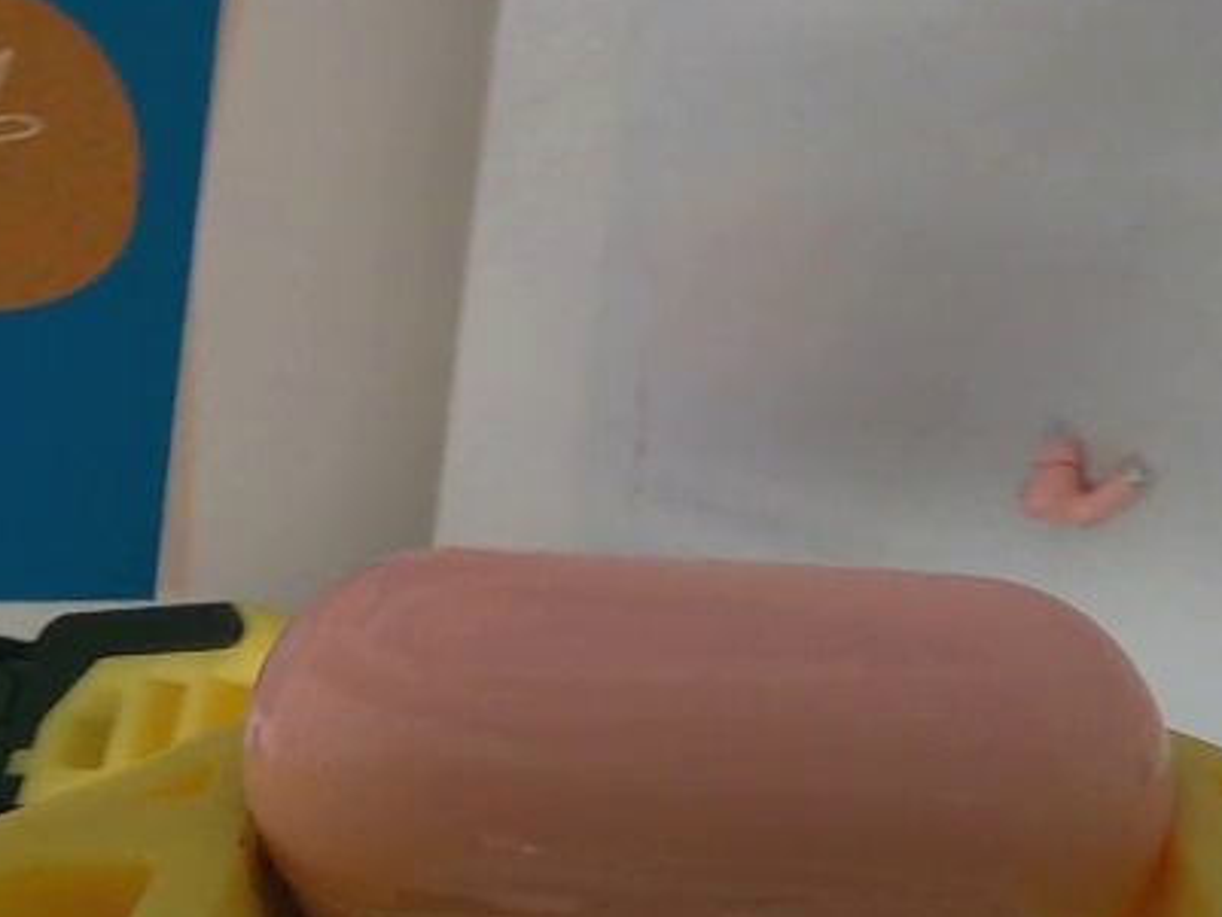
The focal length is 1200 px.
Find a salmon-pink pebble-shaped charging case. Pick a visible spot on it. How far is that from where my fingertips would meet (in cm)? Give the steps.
Where the fingertips would meet: at (718, 799), depth ~ 9.4 cm
Salmon-pink pebble-shaped charging case: at (568, 790), depth ~ 6.7 cm
Ahead = object depth - fingertip depth = 6.7 - 9.4 = -2.7 cm
Right of the fingertips ~ -0.9 cm
Down from the fingertips ~ -1.0 cm
Total distance = sqrt(ahead**2 + right**2 + down**2) = sqrt((-2.7)**2 + (-0.9)**2 + (-1.0)**2) = 3.0 cm
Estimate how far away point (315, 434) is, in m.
0.677
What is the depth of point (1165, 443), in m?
0.289
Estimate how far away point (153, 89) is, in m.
0.620
